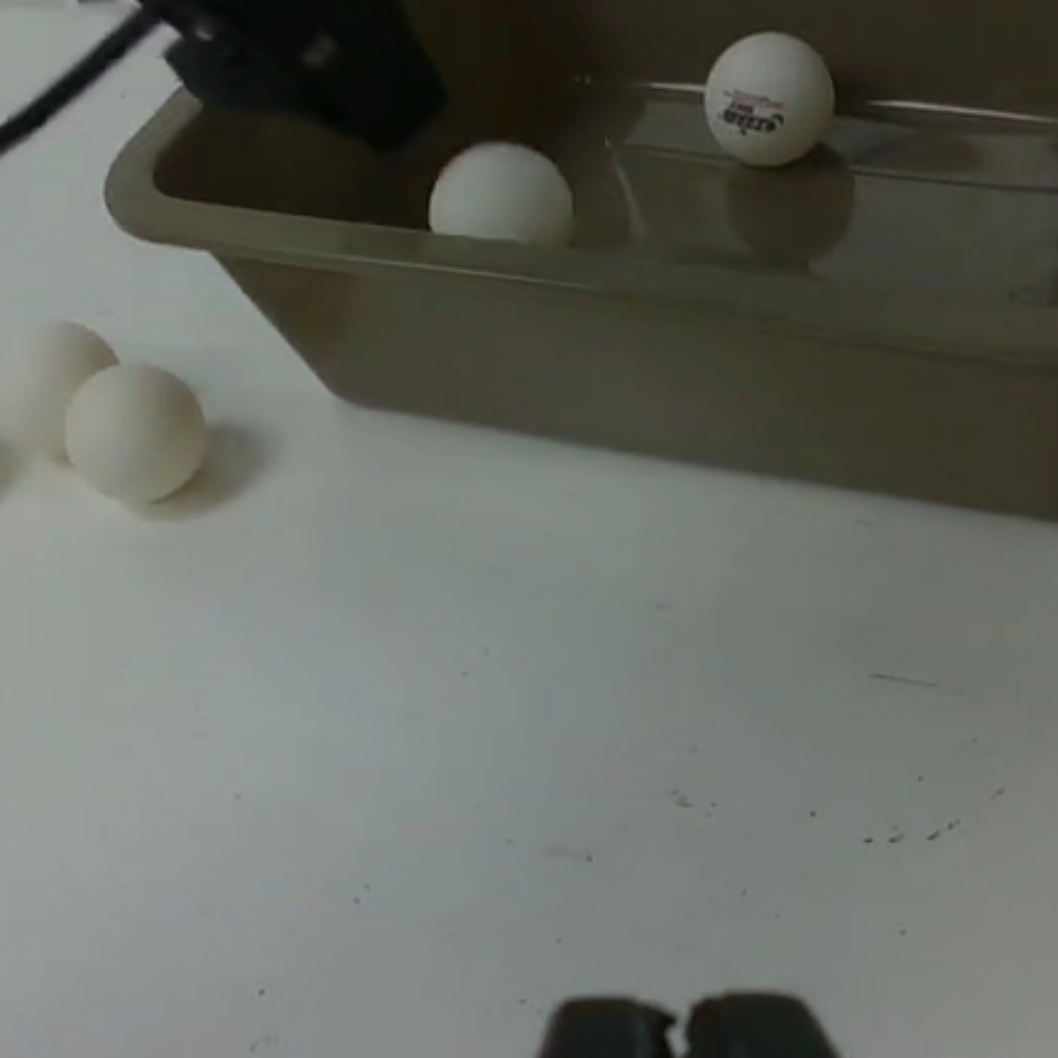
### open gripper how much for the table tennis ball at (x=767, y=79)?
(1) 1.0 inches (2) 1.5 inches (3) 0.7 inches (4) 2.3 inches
2

